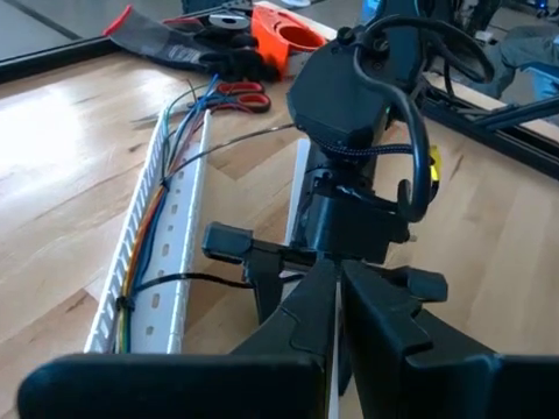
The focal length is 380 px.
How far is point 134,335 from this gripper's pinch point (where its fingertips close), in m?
0.224

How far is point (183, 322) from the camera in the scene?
0.292 meters

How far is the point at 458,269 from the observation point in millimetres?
371

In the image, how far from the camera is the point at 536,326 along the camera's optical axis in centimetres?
33.5

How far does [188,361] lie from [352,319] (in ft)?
0.192

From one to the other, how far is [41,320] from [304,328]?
287mm

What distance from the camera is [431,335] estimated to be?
6.1cm

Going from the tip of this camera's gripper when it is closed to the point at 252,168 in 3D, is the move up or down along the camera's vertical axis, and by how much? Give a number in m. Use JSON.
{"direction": "up", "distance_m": 0.067}

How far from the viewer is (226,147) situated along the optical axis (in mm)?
458

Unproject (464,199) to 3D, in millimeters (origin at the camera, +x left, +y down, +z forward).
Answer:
(-228, -12, 453)

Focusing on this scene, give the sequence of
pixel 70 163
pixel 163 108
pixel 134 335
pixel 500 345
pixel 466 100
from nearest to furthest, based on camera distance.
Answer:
pixel 134 335
pixel 500 345
pixel 70 163
pixel 163 108
pixel 466 100

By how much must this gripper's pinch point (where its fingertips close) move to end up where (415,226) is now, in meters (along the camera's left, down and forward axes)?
(-0.133, -0.001, 0.298)

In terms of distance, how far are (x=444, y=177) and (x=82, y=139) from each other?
0.439 metres

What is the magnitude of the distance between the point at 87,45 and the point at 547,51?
2.218m

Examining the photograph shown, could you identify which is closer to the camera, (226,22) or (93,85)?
(93,85)

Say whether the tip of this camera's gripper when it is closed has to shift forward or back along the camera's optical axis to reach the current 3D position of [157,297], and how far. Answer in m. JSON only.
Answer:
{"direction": "forward", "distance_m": 0.197}

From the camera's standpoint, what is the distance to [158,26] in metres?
0.595

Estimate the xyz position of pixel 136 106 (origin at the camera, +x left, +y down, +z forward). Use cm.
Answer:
(18.1, -13.1, 49.1)

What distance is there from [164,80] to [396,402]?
0.561 meters

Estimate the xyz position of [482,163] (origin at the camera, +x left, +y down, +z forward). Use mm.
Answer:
(-288, -65, 518)

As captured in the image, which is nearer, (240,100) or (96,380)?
(96,380)

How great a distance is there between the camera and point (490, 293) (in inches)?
13.96

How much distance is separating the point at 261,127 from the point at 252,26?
0.250 m

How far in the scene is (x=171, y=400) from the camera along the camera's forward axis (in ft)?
0.118

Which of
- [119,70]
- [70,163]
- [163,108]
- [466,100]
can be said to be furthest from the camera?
[466,100]

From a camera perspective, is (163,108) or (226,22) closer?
(163,108)

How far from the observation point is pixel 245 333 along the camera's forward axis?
11.64 inches
